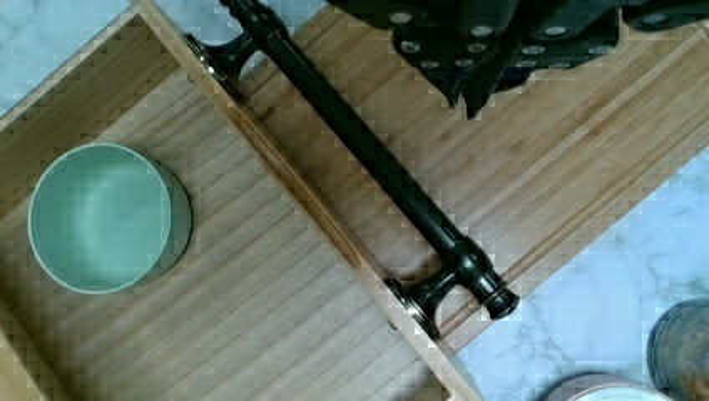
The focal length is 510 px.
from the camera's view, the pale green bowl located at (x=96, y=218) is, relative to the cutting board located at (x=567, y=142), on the left.
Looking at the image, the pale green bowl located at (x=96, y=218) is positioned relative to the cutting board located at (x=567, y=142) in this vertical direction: down.
